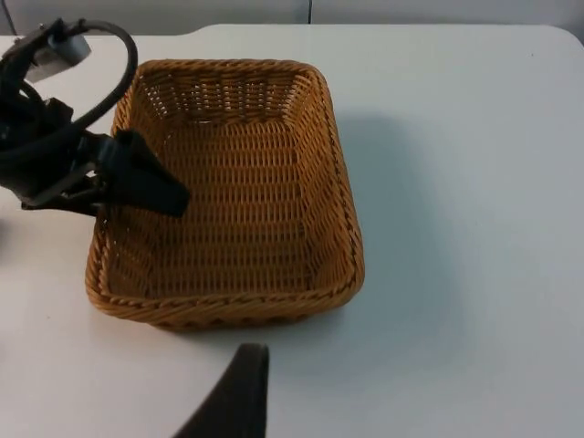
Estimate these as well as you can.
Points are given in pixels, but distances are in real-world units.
**Question:** How long would a straight line from the point at (456,359) to the point at (131,161) be?
**Answer:** Looks like 10.9 inches.

**Question:** How much distance separates the camera from the basket at (341,210)?
**Answer:** I'd estimate 16.8 inches.

**Question:** Would you say the point at (277,34) sits under 10 inches away from the camera? True or false?
**Answer:** False

**Question:** How much further away from here is the point at (251,128) than the point at (387,322)?
**Answer:** The point at (251,128) is 5.5 inches farther back.

